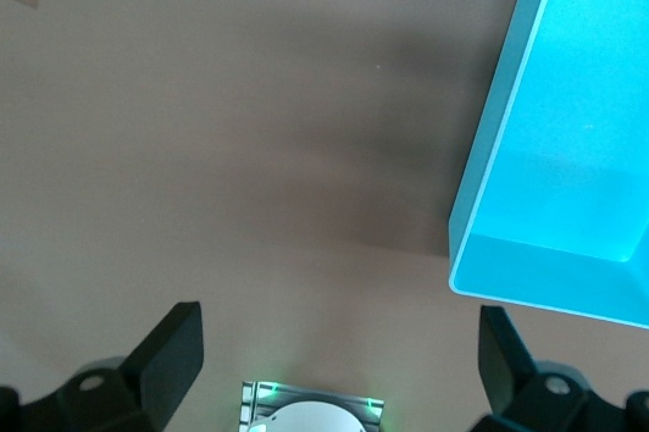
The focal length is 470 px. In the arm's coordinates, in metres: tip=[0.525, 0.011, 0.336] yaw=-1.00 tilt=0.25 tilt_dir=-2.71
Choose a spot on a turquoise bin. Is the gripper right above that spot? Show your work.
Turquoise bin: pixel (610, 192)
Going straight down, the gripper lands at: (373, 87)
Error right in the image ~ 0.259 m
Error up in the image ~ -0.118 m
Image right, in the arm's axes = (cos(yaw), sin(yaw)) = (cos(-1.00), sin(-1.00)) = (0.540, -0.841)
Image up, in the arm's axes = (-sin(yaw), cos(yaw)) = (0.841, 0.540)
Move = error right * image right + error up * image up = 0.259 * (0.540, -0.841) + (-0.118) * (0.841, 0.540) = (0.041, -0.282) m
Goal = tip + move = (0.525, 0.011) + (0.041, -0.282) = (0.566, -0.271) m
Distance to move = sqrt(0.041**2 + (-0.282)**2) = 0.285 m
Lined up (within 0.02 m)? 0.285 >= 0.02, so no
